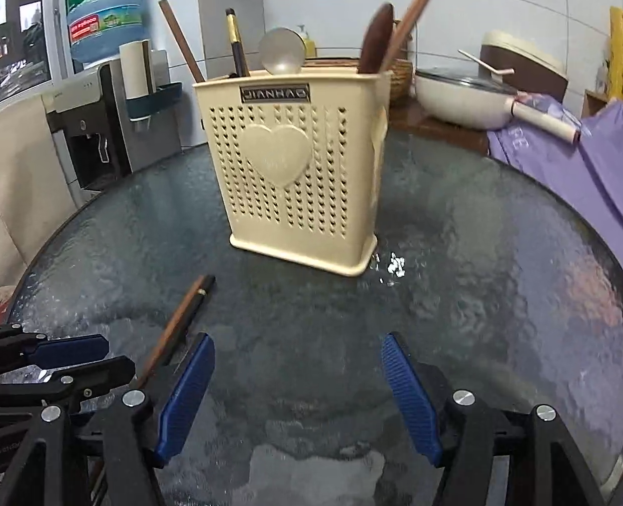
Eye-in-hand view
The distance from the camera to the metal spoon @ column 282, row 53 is 7.7 in.
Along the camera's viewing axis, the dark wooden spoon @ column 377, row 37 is 5.6 in out.
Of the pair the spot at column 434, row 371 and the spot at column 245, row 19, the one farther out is the spot at column 245, row 19.
